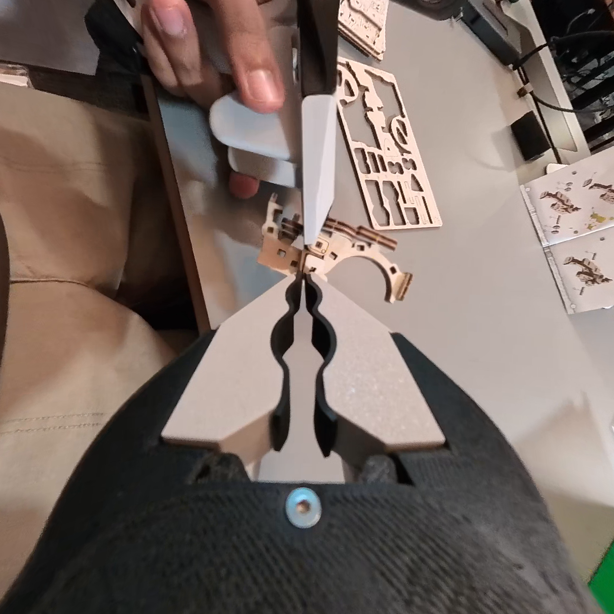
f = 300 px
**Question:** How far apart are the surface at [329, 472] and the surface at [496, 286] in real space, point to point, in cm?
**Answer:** 25.4

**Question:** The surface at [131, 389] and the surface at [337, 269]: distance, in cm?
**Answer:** 16.4

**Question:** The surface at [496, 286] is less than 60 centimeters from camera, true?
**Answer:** Yes

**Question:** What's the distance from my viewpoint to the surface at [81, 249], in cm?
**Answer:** 20.4

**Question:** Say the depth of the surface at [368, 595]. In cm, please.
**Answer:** 4.2

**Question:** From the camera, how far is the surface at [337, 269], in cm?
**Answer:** 21.8

